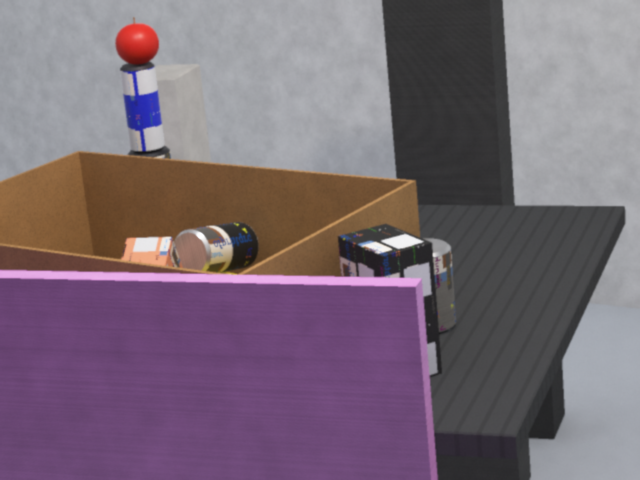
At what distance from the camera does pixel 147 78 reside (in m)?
2.46

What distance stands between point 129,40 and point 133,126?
13.3 centimetres

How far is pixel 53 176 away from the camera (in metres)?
2.44

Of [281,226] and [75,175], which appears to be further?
[75,175]

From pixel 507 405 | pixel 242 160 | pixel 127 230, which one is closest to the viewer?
pixel 507 405

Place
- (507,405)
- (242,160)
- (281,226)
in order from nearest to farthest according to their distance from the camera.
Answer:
(507,405) < (281,226) < (242,160)

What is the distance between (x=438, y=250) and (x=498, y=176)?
1191 mm

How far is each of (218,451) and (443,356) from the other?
60.5 cm

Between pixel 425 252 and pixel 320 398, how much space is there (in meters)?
0.53

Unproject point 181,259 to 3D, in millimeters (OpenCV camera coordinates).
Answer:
(-189, 27, 2222)

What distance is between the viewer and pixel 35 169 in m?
2.41

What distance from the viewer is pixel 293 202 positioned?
2280 mm

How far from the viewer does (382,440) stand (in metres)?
1.41

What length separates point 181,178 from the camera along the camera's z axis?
2.38m

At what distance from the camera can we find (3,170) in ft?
18.27

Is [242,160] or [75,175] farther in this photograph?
[242,160]

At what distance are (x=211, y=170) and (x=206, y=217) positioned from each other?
0.248 feet

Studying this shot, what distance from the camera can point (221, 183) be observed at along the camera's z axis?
7.687ft

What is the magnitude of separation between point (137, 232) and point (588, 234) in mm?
677

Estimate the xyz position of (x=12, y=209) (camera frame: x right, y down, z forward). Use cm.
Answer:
(-44.9, -4.5, 237.8)

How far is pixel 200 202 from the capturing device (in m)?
2.38

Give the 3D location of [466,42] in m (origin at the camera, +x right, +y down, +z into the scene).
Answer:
(0.284, -0.383, 3.161)
